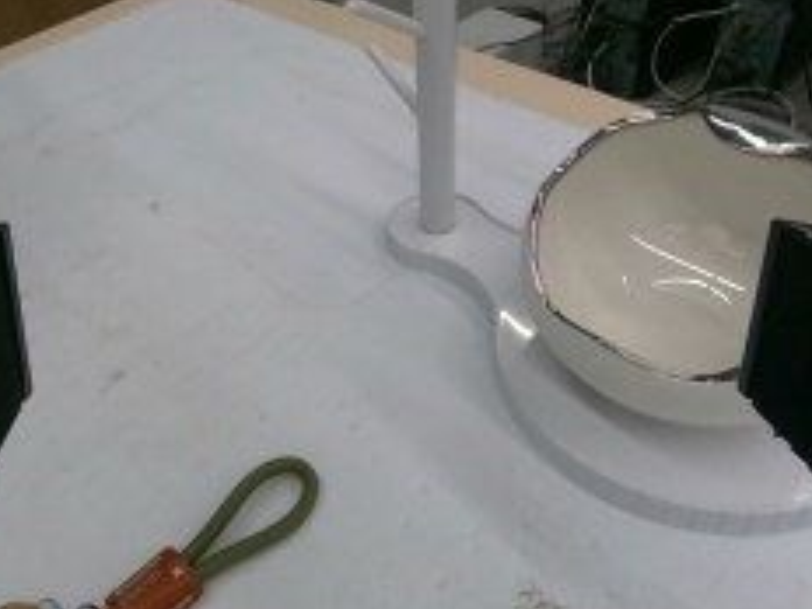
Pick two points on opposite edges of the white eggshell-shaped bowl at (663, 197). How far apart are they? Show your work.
Real size: about 12.6 cm
Edges: (592, 387), (770, 123)
Apparent size = sqrt((770 - 592)^2 + (387 - 123)^2) = 318 px
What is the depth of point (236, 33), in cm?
70.9
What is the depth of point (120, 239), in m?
0.485
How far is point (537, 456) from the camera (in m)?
0.329
